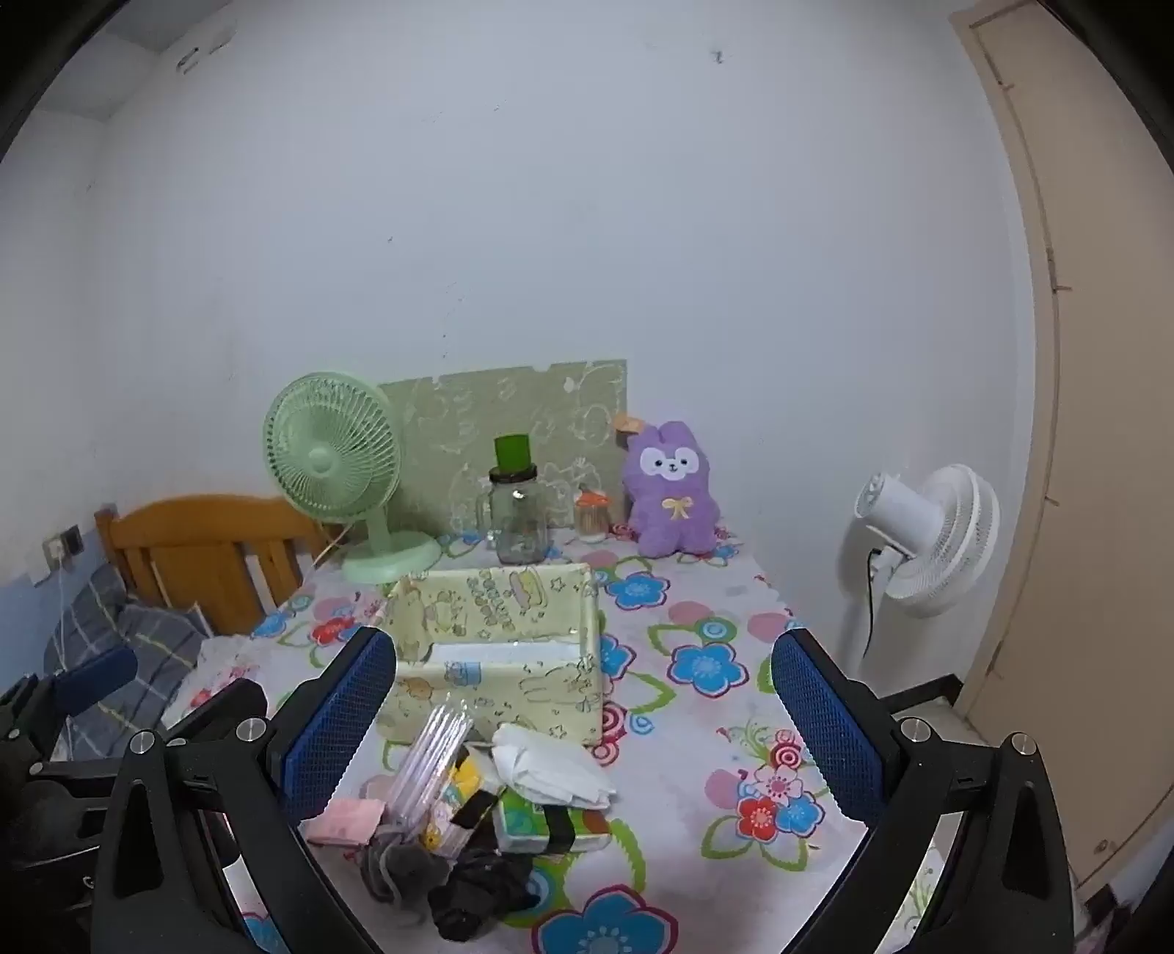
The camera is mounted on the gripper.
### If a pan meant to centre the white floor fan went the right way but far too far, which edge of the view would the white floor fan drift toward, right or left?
Left

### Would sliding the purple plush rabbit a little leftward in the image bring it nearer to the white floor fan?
No

